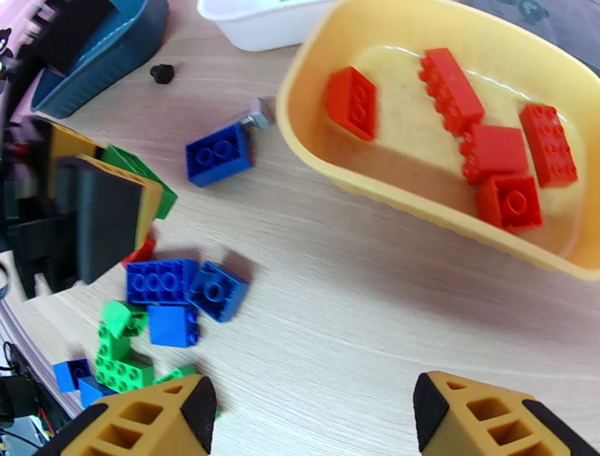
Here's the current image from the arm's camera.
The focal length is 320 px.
Question: If y coordinates were measured upward from the bottom edge of the photo, which of the red lego @ <548, 146> or the small green brick @ <126, 320> would have the larger y?
Answer: the red lego

Question: Imagine a barrier running down the left edge of the frame. Which would be nearer to it sideways, the small green brick @ <126, 320> or the red lego @ <548, 146>?
Answer: the small green brick

Question: If the picture were reflected across its vertical centre line, is the red lego @ <548, 146> then to the left or right of the small green brick @ <126, 320>?
Answer: left

